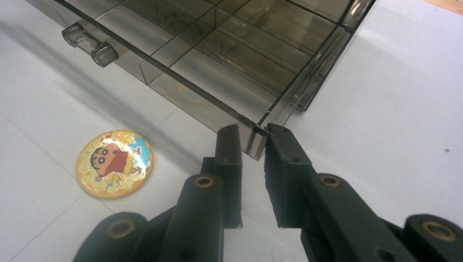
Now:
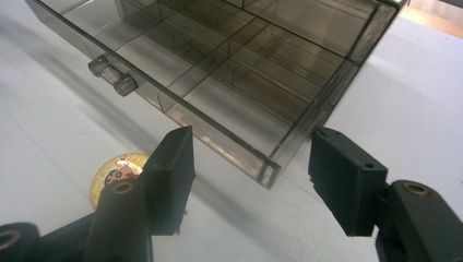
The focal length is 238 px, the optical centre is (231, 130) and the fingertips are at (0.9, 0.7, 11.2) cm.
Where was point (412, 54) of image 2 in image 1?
[401, 26]
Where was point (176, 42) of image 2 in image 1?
[159, 13]
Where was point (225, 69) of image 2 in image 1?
[212, 41]
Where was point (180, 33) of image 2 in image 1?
[164, 3]
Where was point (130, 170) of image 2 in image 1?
[117, 148]
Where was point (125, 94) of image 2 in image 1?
[104, 64]
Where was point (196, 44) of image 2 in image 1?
[180, 14]
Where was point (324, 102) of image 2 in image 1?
[315, 72]
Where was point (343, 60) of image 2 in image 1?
[335, 26]
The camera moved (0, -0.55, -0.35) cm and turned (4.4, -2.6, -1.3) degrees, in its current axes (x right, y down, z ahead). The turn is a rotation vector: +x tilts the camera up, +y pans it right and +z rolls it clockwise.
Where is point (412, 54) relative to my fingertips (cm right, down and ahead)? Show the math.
Same point in image 1: (401, 26)
Lens distortion: small
With the camera's turn undone = (401, 26) rotated by (-4.4, 2.6, 1.3) degrees = (415, 48)
Shift in y = 48 - 54 = -6 px, too small to triangulate
Depth by eye: about 26.2 cm
Right of the camera: about 20.2 cm
Down from the camera: about -8.5 cm
From the fingertips = (right, down, depth) - fingertips = (20.2, -8.5, 26.2) - (0.9, 0.7, 11.2) = (19.3, -9.2, 15.0) cm
Between the fingers? no
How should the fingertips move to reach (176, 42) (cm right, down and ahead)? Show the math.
Same point in image 1: (159, 13)
Lens distortion: small
With the camera's turn undone = (159, 13) rotated by (-4.4, 2.6, 1.3) degrees = (175, 35)
Shift in y = 35 - 42 = -7 px, too small to triangulate
Depth by eye: about 22.0 cm
Right of the camera = (x - centre x) * depth / focal length = (176 - 231) * 22.0 / 238 = -5.1 cm
Down from the camera = (y - centre y) * depth / focal length = (42 - 130) * 22.0 / 238 = -8.1 cm
From the fingertips = (right, down, depth) - fingertips = (-5.1, -8.1, 22.0) - (0.9, 0.7, 11.2) = (-6.0, -8.8, 10.8) cm
Between the fingers? no
